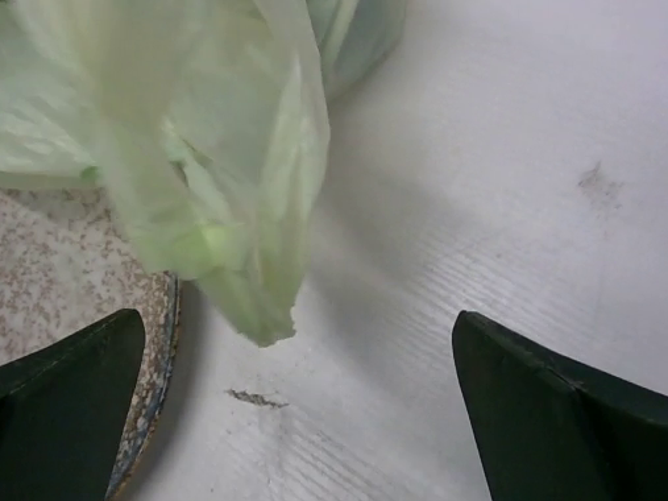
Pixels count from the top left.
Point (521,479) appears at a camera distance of 11 cm.
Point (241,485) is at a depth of 22 cm.
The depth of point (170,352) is 23 cm.
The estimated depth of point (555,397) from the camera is 9 cm.
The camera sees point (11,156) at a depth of 21 cm.
